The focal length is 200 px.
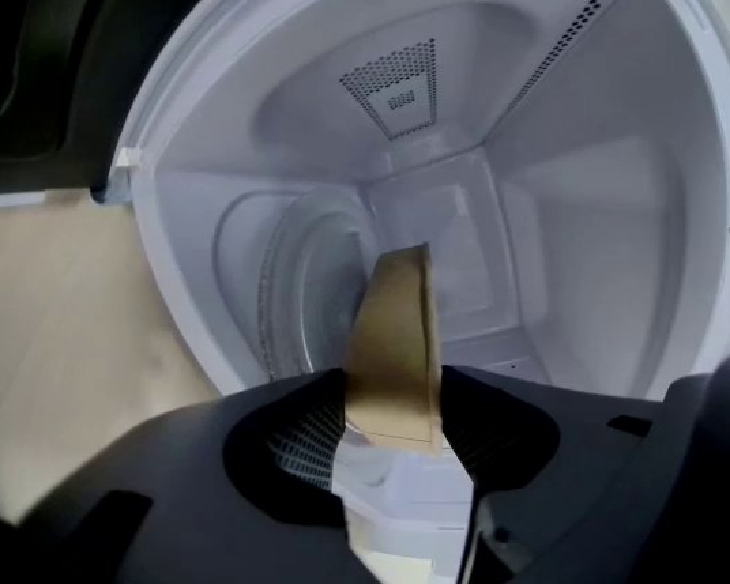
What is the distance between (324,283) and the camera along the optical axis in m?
0.143

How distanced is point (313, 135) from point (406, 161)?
15.5 centimetres

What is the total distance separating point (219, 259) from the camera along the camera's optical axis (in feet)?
0.267

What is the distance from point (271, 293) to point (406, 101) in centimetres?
16.3

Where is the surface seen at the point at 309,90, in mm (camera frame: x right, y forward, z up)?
(-30, 71, 95)

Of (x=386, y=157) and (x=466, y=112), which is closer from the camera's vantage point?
(x=466, y=112)

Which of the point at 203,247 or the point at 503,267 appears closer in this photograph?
the point at 203,247

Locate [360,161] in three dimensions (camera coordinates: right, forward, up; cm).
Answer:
(-0.8, 19.8, 14.2)

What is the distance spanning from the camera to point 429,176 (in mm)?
240

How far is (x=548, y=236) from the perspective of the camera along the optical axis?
0.507 ft

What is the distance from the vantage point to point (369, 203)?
0.273 meters

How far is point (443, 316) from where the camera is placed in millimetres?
329

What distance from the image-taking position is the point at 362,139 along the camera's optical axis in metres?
0.158

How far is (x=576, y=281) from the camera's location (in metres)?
0.128

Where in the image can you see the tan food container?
(395, 330)

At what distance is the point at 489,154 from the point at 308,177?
22.1 centimetres

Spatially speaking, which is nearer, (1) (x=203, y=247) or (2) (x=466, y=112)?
(1) (x=203, y=247)

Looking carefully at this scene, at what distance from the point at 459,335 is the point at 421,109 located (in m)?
0.318
